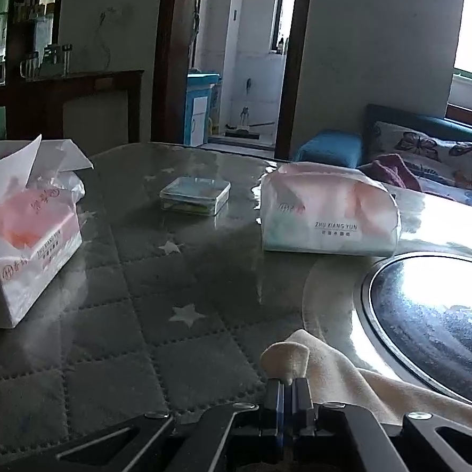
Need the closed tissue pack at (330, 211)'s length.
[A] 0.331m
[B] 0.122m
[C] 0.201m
B
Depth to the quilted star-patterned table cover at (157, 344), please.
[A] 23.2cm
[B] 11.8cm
A
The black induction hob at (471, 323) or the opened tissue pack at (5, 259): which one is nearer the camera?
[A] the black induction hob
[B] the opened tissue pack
B
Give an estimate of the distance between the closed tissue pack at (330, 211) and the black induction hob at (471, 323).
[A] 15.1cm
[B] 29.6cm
A
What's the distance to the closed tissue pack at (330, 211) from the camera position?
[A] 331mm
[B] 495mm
A
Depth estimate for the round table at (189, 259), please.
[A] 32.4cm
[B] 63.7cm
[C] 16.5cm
A
